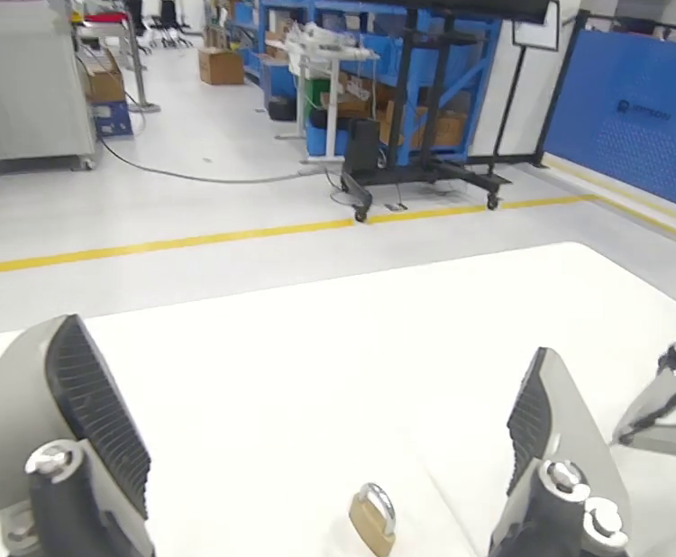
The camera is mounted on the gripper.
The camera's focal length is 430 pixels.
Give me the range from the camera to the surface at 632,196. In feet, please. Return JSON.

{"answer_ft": 10.1}

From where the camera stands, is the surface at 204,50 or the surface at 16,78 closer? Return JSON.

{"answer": "surface at 16,78"}

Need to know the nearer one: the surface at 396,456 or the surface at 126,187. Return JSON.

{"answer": "surface at 396,456"}

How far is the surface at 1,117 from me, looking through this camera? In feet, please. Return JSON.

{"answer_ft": 8.0}

